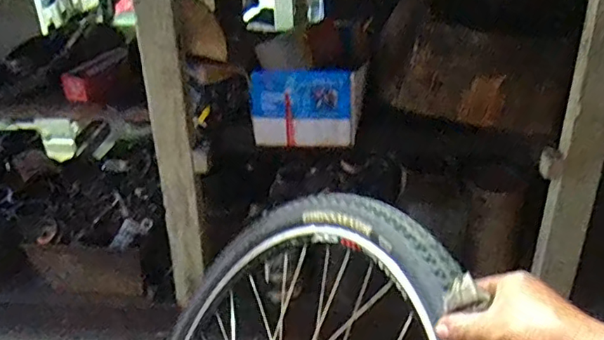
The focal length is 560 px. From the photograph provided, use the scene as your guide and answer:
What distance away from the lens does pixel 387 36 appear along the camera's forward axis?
1.19 meters

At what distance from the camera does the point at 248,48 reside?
3.303 feet

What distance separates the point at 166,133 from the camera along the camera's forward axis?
1.01 meters

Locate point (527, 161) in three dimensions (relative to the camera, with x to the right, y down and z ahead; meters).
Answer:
(0.421, -0.016, 1.043)

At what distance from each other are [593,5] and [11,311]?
4.311 ft

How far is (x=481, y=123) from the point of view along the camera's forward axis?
40.65 inches

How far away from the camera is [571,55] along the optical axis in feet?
3.01

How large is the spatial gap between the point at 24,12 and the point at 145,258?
73.3 cm

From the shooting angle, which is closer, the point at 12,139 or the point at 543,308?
the point at 543,308

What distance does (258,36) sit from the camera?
100.1 centimetres

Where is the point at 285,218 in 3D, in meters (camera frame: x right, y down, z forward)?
(-0.024, 0.071, 0.807)

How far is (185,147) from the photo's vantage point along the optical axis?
102.0 centimetres

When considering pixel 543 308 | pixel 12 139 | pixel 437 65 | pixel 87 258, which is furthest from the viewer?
pixel 12 139

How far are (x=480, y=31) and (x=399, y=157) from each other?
1.156 ft

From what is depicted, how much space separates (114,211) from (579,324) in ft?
3.28

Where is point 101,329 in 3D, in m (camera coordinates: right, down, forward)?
(-0.451, 0.358, 1.255)

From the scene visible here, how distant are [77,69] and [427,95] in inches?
28.93

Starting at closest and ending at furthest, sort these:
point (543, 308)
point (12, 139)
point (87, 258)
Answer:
point (543, 308) < point (87, 258) < point (12, 139)

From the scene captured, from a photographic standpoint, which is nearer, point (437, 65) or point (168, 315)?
point (437, 65)

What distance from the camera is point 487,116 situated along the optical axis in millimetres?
1013

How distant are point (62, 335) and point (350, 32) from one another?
3.067 ft

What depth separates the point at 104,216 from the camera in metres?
1.22
